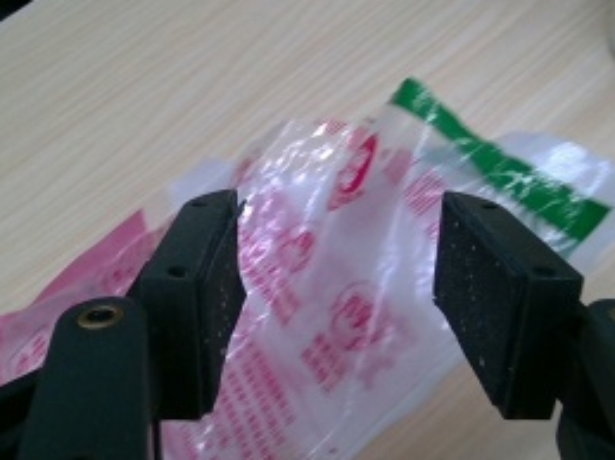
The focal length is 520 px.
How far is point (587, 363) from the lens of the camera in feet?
0.232

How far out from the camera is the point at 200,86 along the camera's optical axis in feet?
0.984

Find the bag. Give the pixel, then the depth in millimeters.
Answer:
(362, 186), 165 millimeters

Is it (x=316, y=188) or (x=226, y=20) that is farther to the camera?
(x=226, y=20)

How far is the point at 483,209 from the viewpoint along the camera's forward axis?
0.326 ft

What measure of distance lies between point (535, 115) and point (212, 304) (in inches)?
7.59

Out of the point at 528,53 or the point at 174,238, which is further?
the point at 528,53

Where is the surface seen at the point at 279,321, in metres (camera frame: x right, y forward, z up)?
(-0.009, 0.165, -0.029)

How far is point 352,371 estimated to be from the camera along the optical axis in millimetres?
145

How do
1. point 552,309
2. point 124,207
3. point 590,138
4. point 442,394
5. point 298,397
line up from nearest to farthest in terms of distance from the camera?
point 552,309, point 298,397, point 442,394, point 590,138, point 124,207

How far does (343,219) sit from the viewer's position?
16.9 cm

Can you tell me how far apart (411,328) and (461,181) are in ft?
0.152

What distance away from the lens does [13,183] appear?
29.9cm

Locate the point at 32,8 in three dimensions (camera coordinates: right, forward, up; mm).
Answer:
(-229, 424, 185)

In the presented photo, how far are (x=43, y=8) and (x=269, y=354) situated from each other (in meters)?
0.396

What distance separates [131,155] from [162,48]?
9.3 cm

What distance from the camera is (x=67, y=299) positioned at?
0.661 feet

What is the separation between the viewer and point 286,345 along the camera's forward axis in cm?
15.8
